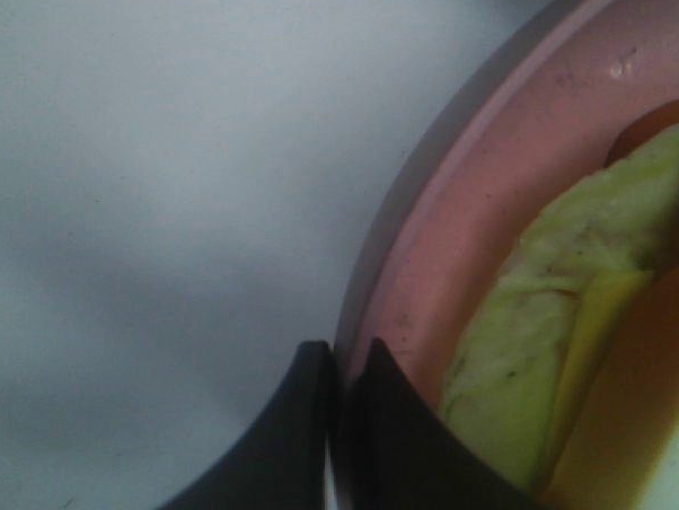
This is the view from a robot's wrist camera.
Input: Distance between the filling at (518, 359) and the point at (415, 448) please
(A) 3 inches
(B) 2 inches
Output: B
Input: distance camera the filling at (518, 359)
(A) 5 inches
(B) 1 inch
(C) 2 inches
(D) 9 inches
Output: A
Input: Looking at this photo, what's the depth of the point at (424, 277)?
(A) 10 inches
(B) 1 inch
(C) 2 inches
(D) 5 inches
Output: D
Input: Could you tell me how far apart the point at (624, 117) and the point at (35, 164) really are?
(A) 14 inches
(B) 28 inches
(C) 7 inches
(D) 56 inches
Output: C
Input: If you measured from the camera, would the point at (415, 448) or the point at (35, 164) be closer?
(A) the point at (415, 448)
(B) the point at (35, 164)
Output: A
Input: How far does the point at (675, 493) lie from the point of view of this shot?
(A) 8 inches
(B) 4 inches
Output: B
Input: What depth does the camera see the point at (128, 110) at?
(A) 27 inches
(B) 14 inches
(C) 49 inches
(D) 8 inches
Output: D
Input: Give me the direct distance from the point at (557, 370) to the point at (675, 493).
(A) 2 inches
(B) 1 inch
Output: B
